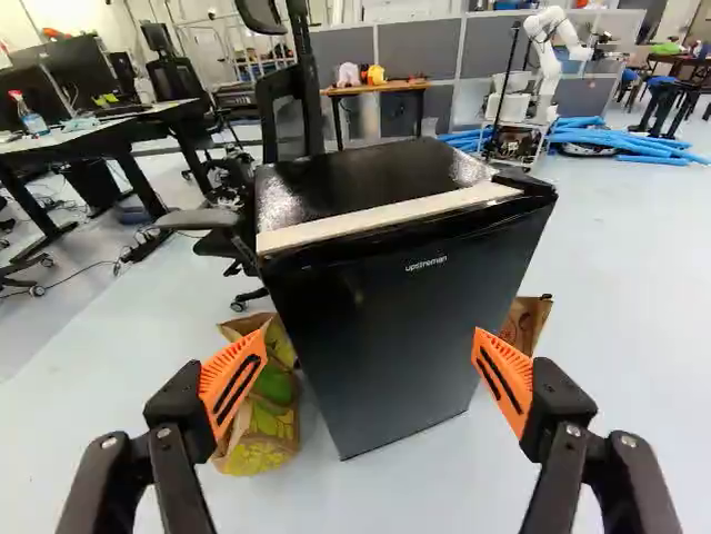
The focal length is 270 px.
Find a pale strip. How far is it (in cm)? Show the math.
Position in the image: (383, 217)
Opposite edges: (256, 247), (510, 188)
Size in the image = √((510 - 256)² + (247 - 188)²) = 261 px
Actual size ≈ 41.1 cm
Depth = focal length · actual size / size in the image = 270 · 41.1 / 261 = 42.5 cm
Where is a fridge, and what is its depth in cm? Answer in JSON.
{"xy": [388, 335], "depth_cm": 49.4}
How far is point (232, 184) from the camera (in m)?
2.18
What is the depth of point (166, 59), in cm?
183.4
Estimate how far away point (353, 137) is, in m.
3.34
